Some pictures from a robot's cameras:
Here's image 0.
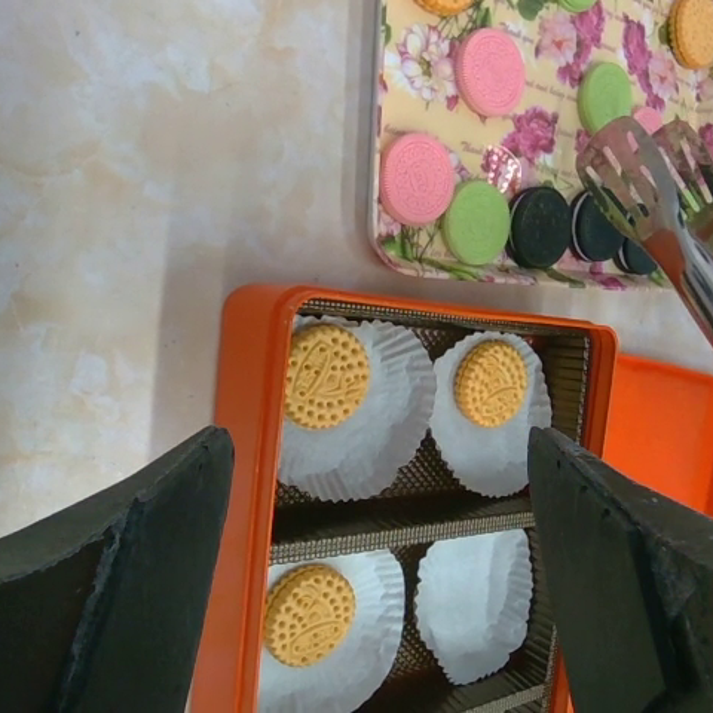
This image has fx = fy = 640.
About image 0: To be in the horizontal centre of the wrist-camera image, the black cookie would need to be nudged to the left.
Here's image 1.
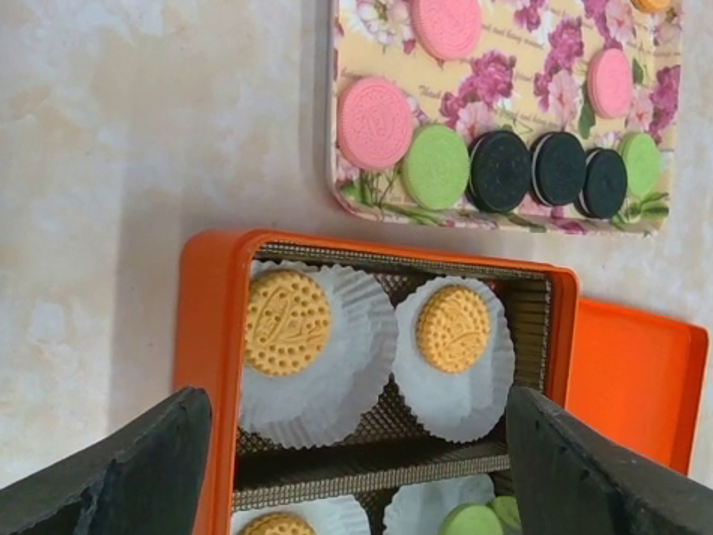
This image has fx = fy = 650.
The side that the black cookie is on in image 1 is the right.
